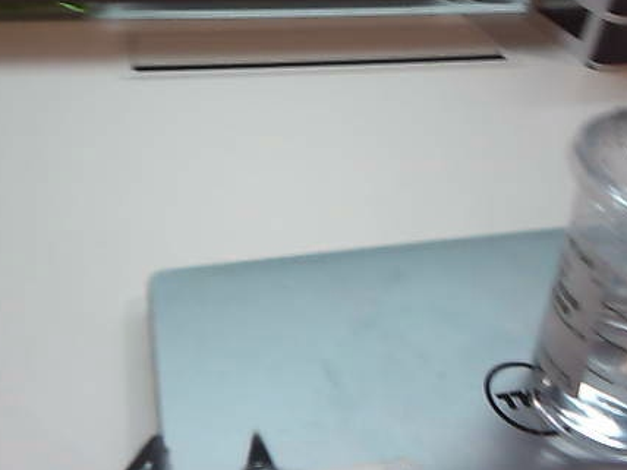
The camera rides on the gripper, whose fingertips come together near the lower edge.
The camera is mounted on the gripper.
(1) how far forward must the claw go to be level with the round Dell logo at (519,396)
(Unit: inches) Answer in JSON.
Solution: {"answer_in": 6}
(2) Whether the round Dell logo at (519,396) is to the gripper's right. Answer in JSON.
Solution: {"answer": true}
